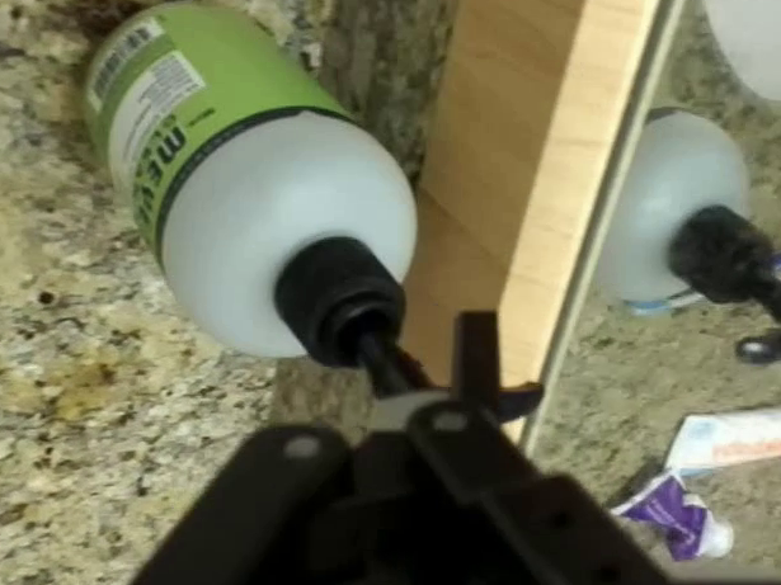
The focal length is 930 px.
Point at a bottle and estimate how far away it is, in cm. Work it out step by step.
Pixel: (259, 183)
Edge pixels: (156, 258), (324, 90)
Size in the image = √((324 − 156)² + (258 − 90)²) = 238 px
True size ≈ 6.0 cm
Distance = focal length × true size ÷ size in the image = 930 × 6.0 ÷ 238 = 23.4 cm
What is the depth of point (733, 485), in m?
0.71
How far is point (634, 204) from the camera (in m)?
0.28
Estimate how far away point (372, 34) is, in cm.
30.7
